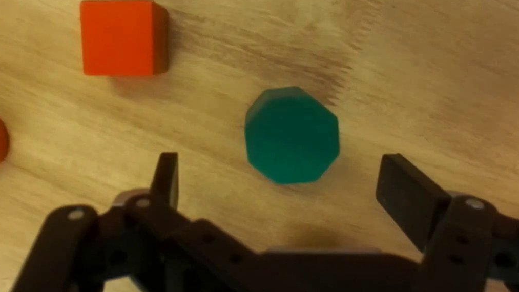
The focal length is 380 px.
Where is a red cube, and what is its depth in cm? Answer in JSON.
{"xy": [117, 38], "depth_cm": 16.1}
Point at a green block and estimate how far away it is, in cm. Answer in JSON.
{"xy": [294, 138], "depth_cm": 15.1}
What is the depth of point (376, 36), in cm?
17.8
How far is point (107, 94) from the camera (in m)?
0.197
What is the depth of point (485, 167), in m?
0.183
